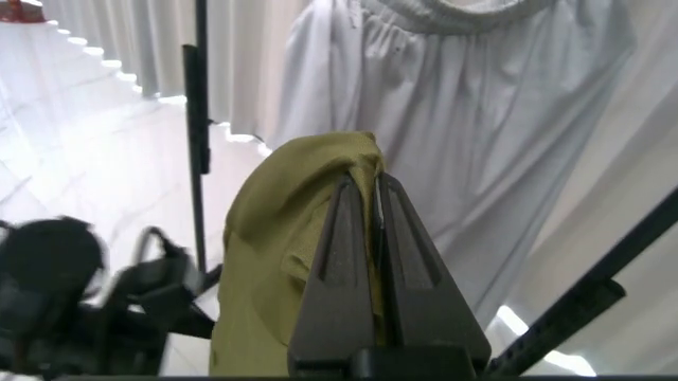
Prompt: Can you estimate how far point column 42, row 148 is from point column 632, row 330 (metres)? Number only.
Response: 2.240

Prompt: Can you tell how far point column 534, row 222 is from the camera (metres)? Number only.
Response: 0.588

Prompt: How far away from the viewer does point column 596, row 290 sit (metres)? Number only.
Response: 0.375

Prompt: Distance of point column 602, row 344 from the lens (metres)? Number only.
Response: 1.070

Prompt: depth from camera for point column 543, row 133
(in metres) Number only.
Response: 0.474

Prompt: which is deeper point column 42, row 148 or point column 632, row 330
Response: point column 42, row 148

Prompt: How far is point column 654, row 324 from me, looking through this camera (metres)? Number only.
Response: 0.953

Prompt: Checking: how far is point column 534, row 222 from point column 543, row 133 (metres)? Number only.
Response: 0.184

